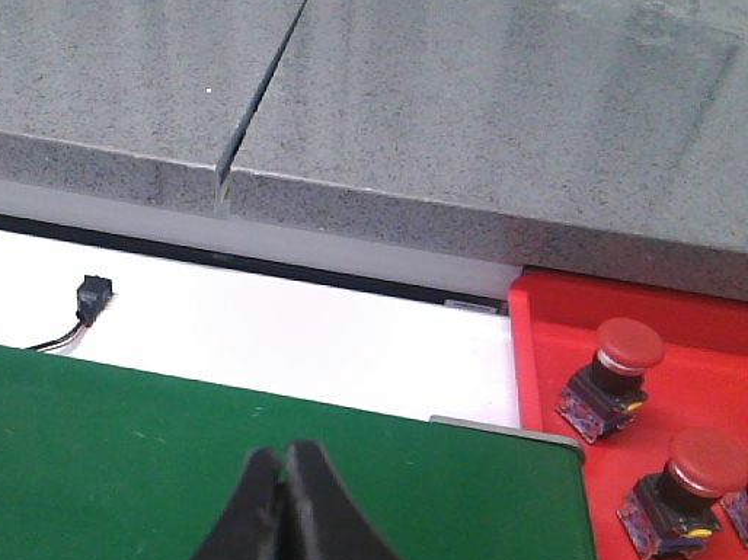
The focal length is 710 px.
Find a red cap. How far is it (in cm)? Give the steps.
Location: (707, 461)
Edges: (707, 428), (707, 496)
Span in the image = 496 - 428 = 68 px
Physical span ≈ 3.5 cm
Depth = focal length · physical span / span in the image = 710 · 3.5 / 68 = 36.5 cm
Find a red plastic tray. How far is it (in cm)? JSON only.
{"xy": [697, 387], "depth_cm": 49.5}
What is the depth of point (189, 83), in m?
0.574
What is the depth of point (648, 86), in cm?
63.5
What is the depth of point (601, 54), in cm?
68.5
